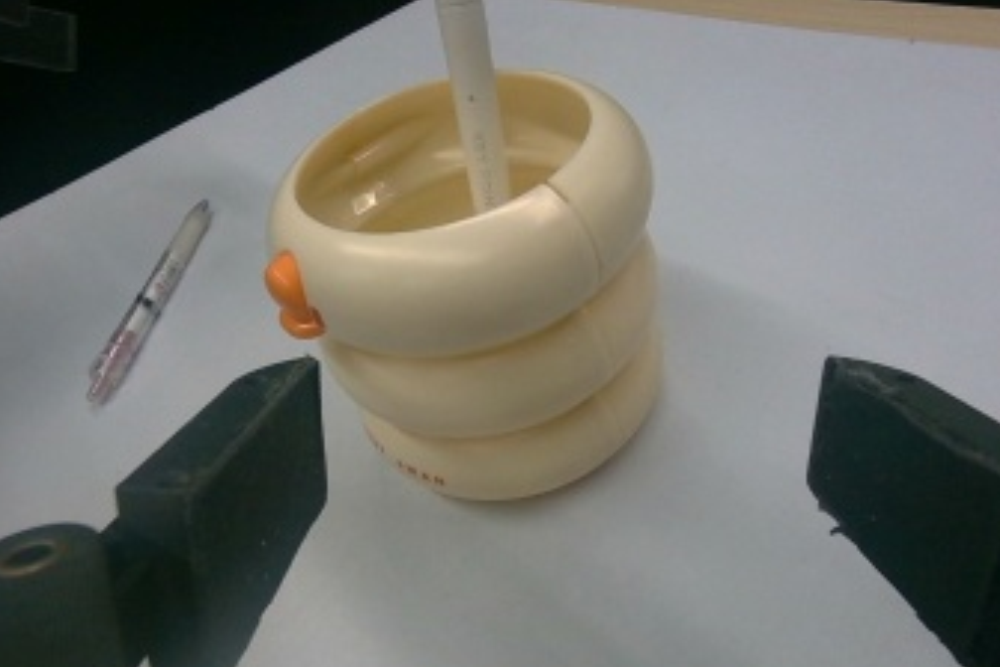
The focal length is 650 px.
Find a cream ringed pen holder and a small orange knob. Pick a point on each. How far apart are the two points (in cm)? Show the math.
Cream ringed pen holder: at (480, 317), depth ≈ 13.9 cm
Small orange knob: at (284, 275), depth ≈ 14.7 cm
Gap across the image ≈ 4.6 cm
Depth gap = 14.7 - 13.9 = 0.8 cm
Straight-line distance = sqrt(gap across the image^2 + depth gap^2) = sqrt(4.6^2 + 0.8^2) = 4.7 cm
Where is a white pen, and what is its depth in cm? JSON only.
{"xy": [111, 364], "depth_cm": 28.3}
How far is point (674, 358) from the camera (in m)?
0.225
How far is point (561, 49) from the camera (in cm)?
43.0
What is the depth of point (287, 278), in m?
0.146
